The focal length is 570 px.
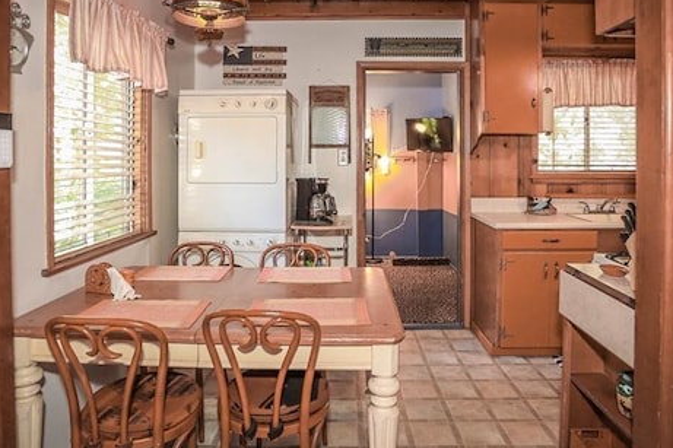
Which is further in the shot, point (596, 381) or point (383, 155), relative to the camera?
point (383, 155)

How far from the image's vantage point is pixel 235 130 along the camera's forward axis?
147 inches

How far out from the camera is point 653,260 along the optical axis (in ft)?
4.88

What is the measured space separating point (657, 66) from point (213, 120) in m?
2.81

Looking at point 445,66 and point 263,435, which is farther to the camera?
point 445,66

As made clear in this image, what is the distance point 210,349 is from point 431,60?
3.41 meters

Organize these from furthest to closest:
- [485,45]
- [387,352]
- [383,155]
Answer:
1. [383,155]
2. [485,45]
3. [387,352]

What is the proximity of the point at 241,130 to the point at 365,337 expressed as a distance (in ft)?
7.48

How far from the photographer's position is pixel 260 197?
12.4ft

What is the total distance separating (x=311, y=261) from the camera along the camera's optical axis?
3.67 metres

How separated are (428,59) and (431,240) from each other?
12.6 feet

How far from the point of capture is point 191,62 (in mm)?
4444

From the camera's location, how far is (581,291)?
7.08 ft

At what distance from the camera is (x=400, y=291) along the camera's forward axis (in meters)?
6.11

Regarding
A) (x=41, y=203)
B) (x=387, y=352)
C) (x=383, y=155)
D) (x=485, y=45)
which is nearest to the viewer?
(x=387, y=352)

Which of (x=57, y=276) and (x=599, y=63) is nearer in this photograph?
(x=57, y=276)

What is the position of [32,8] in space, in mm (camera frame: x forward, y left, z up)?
(2162, 1157, 824)

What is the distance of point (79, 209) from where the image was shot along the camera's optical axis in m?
2.65

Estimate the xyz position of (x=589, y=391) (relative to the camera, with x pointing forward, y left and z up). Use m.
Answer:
(2.16, -0.96, -0.64)

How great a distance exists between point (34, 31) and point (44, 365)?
1.29 meters

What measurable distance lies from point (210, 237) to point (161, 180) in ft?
1.63

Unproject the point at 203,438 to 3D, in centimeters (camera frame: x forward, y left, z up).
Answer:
(271, 63, -102)

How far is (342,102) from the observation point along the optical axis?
452 centimetres
